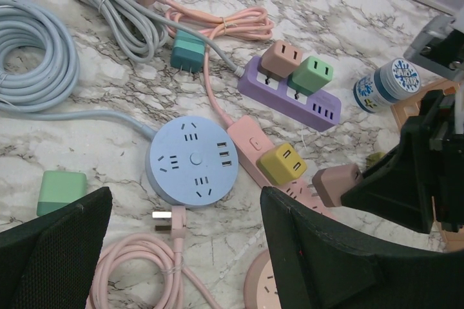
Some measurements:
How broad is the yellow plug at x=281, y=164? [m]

Somewhere near 0.049 m.

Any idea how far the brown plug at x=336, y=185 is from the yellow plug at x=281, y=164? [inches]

Estimated: 2.4 in.

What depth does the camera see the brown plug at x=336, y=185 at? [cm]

Depth: 29.8 cm.

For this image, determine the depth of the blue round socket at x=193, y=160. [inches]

Its depth is about 12.7 in.

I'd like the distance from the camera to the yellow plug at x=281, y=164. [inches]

12.2 in.

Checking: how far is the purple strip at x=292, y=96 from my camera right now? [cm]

Estimated at 39.5 cm.

